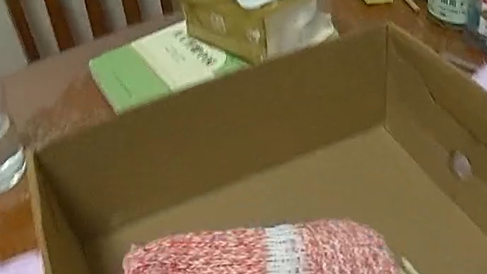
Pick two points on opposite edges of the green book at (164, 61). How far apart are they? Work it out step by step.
True span ≈ 12.9 cm
Edges: (97, 86), (210, 45)
Span in the image = √((210 - 97)² + (86 - 45)²) = 120 px
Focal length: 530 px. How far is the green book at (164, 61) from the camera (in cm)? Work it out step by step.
Distance from the camera = focal length × true span / span in the image = 530 × 12.9 / 120 = 57.0 cm
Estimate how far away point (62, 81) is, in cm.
57.3
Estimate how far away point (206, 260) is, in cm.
14.0
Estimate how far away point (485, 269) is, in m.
0.362
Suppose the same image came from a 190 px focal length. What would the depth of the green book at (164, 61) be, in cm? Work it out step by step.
Distance from the camera = focal length × true span / span in the image = 190 × 12.9 / 120 = 20.4 cm
